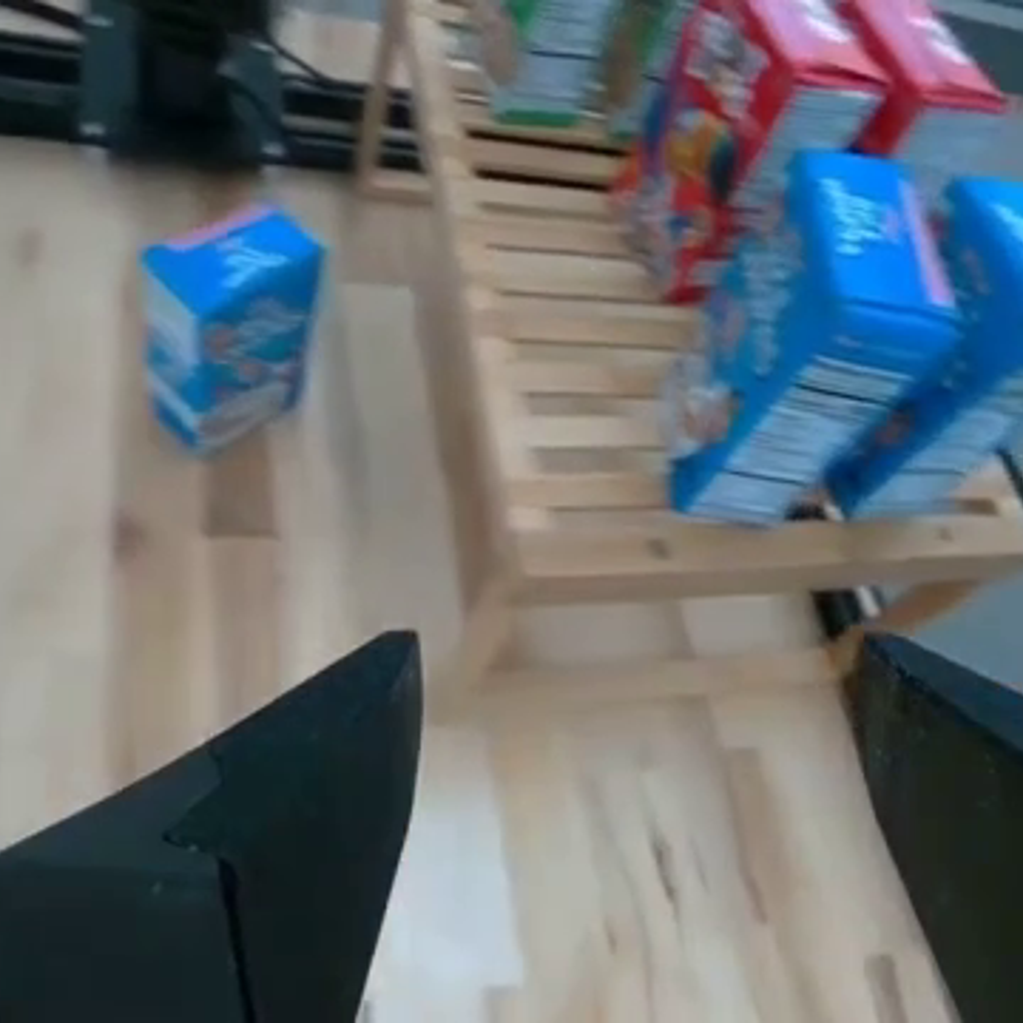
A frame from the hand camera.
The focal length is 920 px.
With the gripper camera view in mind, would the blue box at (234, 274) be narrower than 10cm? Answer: Yes.
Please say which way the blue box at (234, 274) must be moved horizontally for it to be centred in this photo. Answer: Right.
